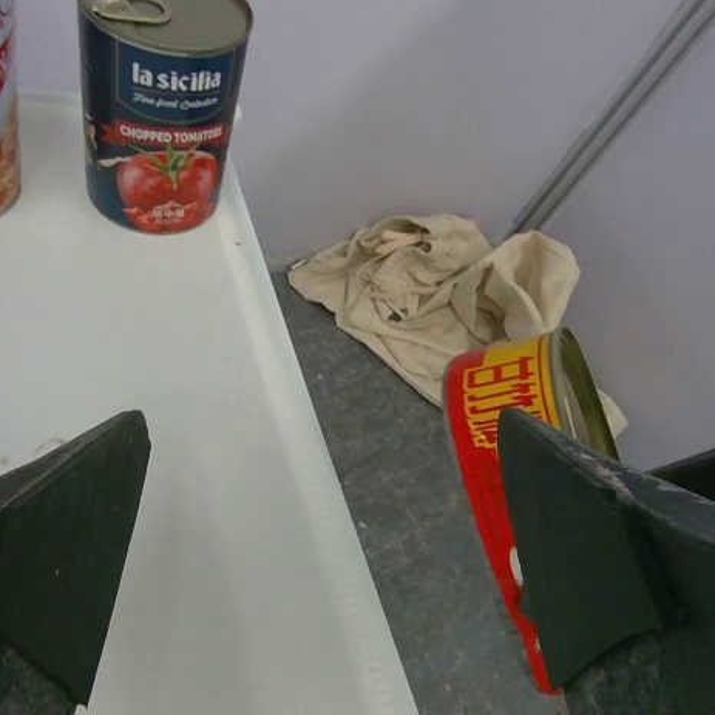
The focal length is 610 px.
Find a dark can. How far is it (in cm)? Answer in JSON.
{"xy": [162, 36], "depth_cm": 24.8}
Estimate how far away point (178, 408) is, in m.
0.27
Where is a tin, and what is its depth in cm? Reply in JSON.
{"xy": [541, 376], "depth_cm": 20.5}
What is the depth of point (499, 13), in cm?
58.7
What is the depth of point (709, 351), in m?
0.72
